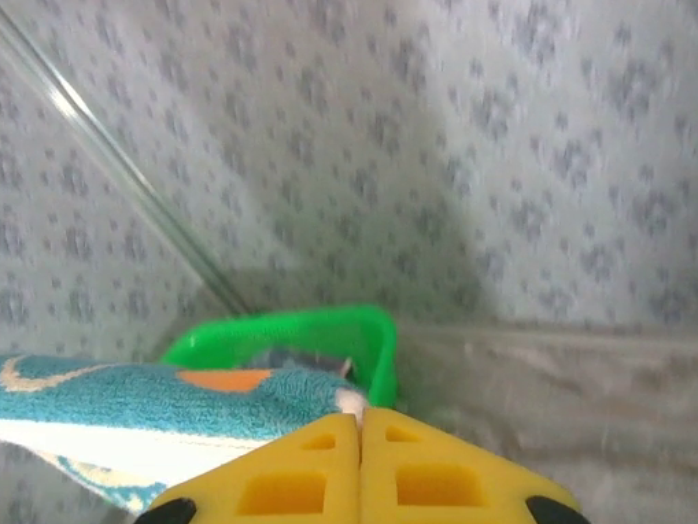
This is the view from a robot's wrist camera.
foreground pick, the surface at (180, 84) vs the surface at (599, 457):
The surface at (599, 457)
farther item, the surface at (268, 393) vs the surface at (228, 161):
The surface at (228, 161)
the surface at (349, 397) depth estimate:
0.11 meters
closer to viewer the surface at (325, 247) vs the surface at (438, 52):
The surface at (438, 52)
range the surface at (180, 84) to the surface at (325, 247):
0.28 meters
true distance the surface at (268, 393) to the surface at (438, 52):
0.41 meters
